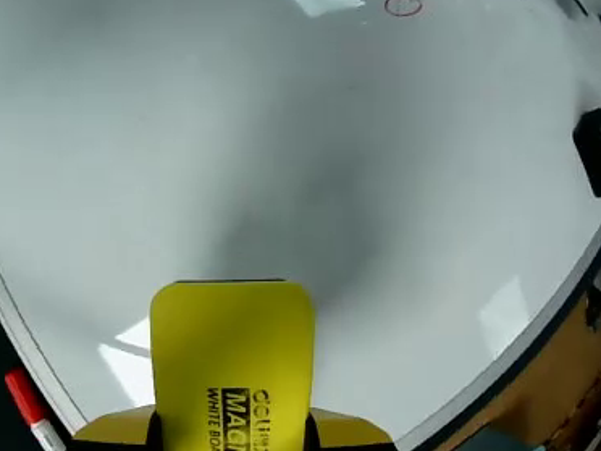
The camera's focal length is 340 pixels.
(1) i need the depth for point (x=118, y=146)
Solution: approx. 0.167 meters
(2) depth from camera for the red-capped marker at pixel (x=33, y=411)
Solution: approx. 0.139 meters
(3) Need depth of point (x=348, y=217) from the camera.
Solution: approx. 0.191 meters
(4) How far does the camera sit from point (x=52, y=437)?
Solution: approx. 0.141 meters
